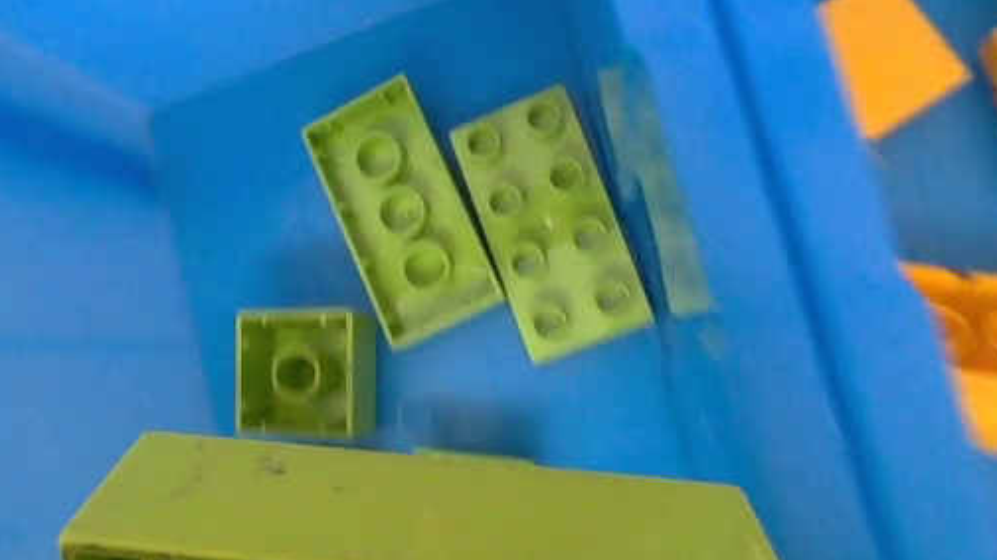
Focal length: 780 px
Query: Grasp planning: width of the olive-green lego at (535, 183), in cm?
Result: Probably around 3.1cm.
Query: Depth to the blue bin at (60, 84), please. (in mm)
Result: 193mm from the camera.
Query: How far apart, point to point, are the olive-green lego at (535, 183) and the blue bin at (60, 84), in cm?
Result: It comes to 12.2cm.
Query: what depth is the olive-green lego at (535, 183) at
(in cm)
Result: The olive-green lego at (535, 183) sits about 19.3cm away.
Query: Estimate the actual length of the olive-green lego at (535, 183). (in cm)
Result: About 6.3cm.
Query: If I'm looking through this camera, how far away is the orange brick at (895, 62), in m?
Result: Close to 0.169m.
